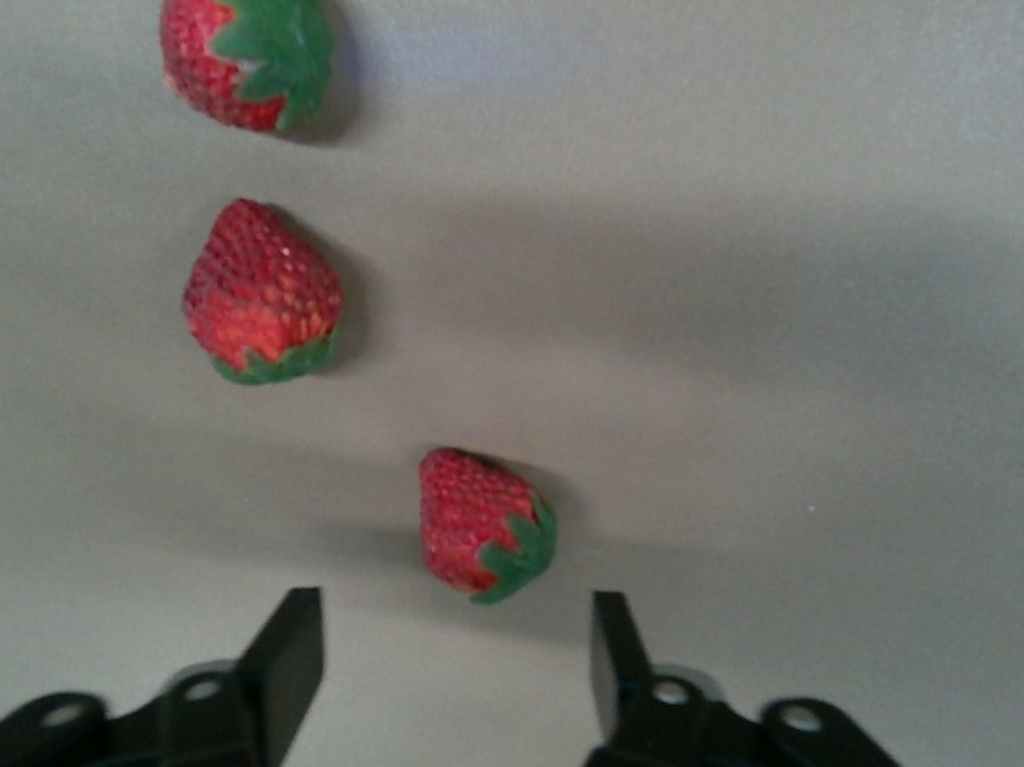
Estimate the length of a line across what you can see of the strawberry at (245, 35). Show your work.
True size ≈ 3.0 cm
Edge pixels: (161, 35), (332, 35)
Apparent size = 332 - 161 = 171 px
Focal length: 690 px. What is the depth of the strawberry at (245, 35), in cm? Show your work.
Distance = focal length · true size / apparent size = 690 · 3.0 / 171 = 12.1 cm
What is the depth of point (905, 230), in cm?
14.8
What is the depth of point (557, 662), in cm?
19.9
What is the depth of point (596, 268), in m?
0.16
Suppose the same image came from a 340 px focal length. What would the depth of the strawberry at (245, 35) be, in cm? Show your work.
Distance = focal length · true size / apparent size = 340 · 3.0 / 171 = 6.0 cm
